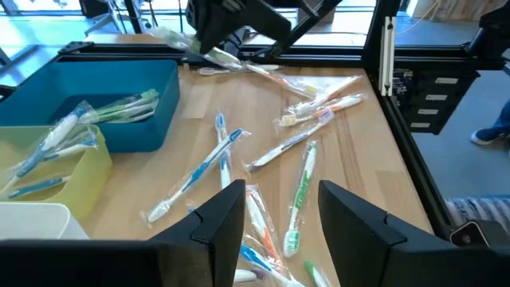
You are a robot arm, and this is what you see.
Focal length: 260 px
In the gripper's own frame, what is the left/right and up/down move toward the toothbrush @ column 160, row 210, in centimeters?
Left: 14 centimeters / down: 14 centimeters

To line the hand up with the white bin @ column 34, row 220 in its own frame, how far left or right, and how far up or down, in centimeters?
Left: 25 centimeters / down: 11 centimeters

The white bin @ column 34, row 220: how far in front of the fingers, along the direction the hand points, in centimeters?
13 centimeters

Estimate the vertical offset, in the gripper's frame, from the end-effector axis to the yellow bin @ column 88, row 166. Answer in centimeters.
Down: 8 centimeters

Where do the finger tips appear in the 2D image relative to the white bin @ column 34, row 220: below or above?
Above

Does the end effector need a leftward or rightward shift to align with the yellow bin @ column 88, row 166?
Left

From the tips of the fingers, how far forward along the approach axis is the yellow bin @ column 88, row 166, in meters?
0.20 meters

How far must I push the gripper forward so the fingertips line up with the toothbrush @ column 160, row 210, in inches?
7 inches

